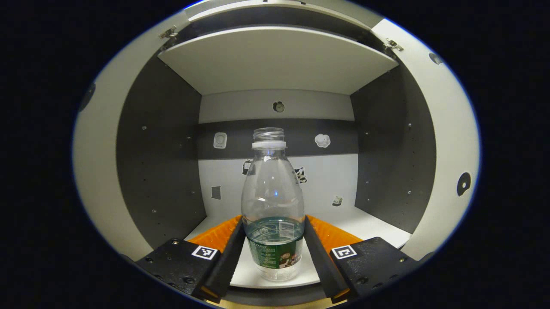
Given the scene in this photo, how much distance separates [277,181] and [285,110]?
31.0 cm

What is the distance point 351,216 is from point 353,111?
38.1 cm

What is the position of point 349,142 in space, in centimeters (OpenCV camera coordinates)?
(23.6, -5.0, 38.3)

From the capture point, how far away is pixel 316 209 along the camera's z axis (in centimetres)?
37.9

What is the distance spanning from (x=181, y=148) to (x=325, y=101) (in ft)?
1.414

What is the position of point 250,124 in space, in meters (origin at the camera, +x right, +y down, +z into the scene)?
(-0.065, -0.100, 0.360)

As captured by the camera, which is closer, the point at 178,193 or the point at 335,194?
the point at 178,193

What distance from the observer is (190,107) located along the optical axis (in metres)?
0.298

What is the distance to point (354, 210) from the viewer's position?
1.174ft

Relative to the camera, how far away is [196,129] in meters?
0.340

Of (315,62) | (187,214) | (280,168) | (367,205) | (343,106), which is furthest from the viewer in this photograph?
(343,106)

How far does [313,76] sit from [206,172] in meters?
0.415

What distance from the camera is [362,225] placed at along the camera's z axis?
26.1 centimetres

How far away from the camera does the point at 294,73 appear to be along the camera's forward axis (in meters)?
0.280

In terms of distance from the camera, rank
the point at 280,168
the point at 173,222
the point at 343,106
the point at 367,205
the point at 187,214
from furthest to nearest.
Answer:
1. the point at 343,106
2. the point at 367,205
3. the point at 187,214
4. the point at 173,222
5. the point at 280,168

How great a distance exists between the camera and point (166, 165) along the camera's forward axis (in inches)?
8.24

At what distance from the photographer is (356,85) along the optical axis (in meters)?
0.304

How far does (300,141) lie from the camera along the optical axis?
1.217 feet

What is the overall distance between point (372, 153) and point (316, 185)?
0.641 ft

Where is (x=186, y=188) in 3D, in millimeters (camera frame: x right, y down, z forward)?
(-212, 89, 277)

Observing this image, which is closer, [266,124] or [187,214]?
[187,214]

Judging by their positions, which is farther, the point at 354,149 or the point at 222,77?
the point at 354,149

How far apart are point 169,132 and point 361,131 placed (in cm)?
50.7
